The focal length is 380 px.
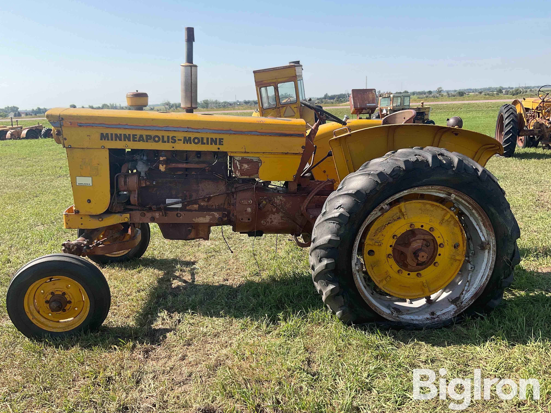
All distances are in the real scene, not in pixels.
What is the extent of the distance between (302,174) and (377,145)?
0.79 m

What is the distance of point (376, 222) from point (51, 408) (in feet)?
7.64

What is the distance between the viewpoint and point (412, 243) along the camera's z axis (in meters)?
2.77

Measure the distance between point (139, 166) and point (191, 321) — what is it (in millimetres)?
1338

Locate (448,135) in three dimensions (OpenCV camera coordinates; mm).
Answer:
(1368, -559, 3027)

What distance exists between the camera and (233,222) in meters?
3.34

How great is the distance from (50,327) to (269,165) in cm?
205

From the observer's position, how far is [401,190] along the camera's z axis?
8.50 ft

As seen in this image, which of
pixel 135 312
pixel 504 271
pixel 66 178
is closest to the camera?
pixel 504 271

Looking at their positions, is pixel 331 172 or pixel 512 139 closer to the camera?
pixel 331 172

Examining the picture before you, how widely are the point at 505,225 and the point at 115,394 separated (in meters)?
2.73

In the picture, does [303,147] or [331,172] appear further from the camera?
[331,172]

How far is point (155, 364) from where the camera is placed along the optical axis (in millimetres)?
2506

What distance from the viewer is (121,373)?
95.1 inches

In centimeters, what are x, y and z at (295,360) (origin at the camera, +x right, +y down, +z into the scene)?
(13, 98, 244)

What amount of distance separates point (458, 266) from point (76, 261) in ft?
9.25

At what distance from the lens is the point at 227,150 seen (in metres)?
3.12

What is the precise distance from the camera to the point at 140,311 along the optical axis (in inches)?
126

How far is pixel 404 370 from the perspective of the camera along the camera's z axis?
2.35 meters

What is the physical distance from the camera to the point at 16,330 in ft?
9.46

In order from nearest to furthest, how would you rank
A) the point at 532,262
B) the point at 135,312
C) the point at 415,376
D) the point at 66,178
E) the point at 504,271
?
the point at 415,376 < the point at 504,271 < the point at 135,312 < the point at 532,262 < the point at 66,178

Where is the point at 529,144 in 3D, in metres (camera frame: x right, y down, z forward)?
(7.21, -1.76, 10.85)

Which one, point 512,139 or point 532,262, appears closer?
point 532,262
